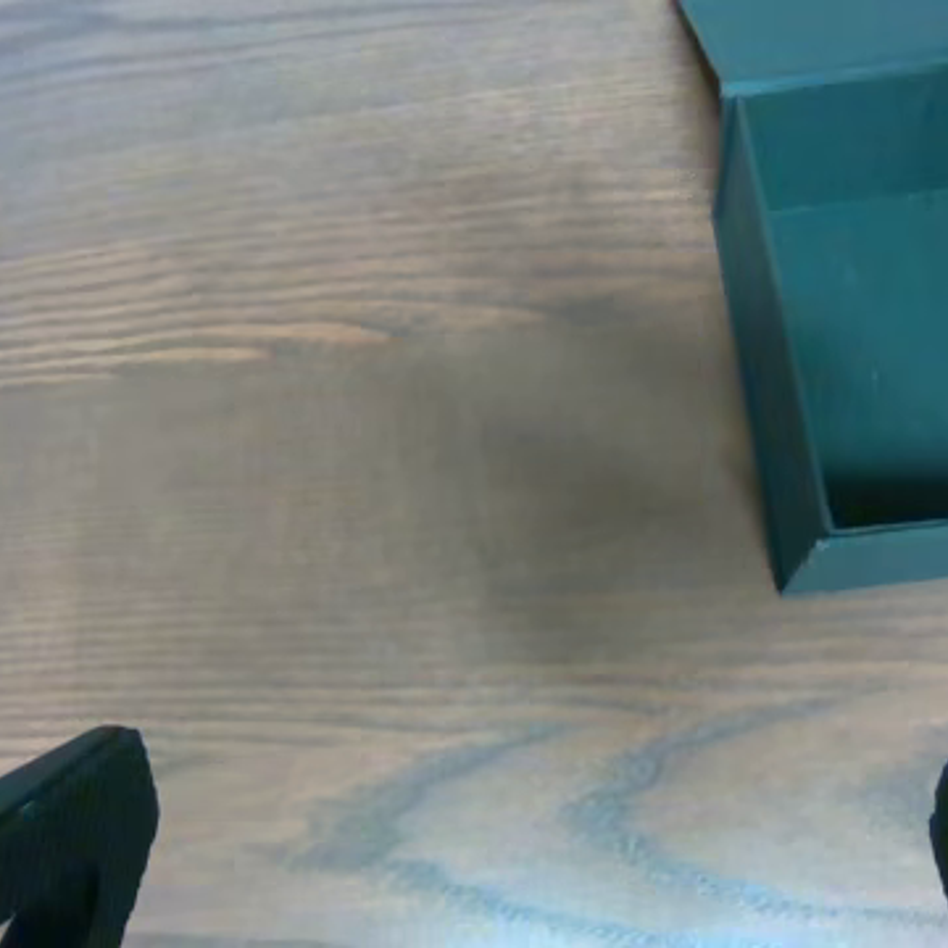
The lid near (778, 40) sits 16.8in from the gripper's fingertips.
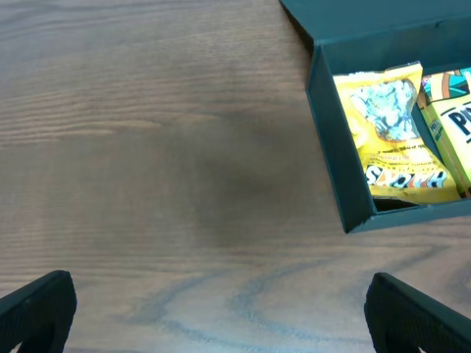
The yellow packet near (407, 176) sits 11.1in from the gripper's fingertips.
